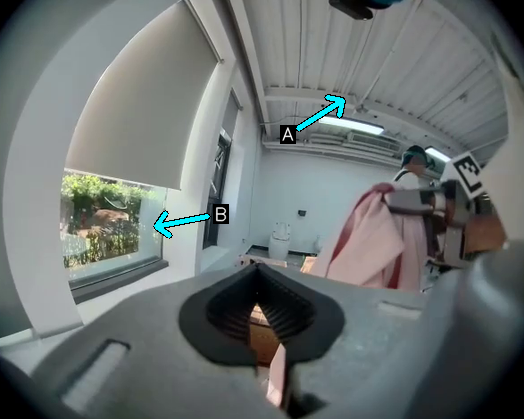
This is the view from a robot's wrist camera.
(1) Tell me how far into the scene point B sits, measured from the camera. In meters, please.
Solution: 0.96 metres.
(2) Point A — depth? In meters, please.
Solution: Maybe 1.44 metres.
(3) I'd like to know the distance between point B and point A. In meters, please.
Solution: 2.74 metres or so.
